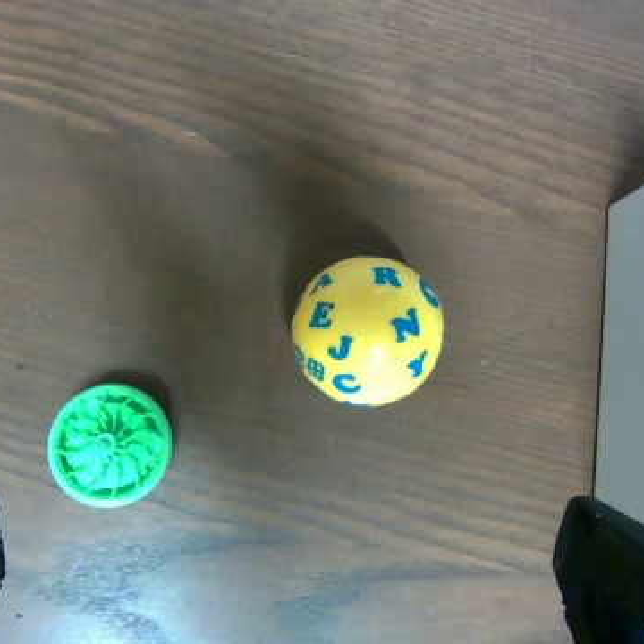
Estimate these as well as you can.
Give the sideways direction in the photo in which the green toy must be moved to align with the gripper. Right
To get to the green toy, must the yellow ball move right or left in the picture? Left
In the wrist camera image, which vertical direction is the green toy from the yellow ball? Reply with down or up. Down
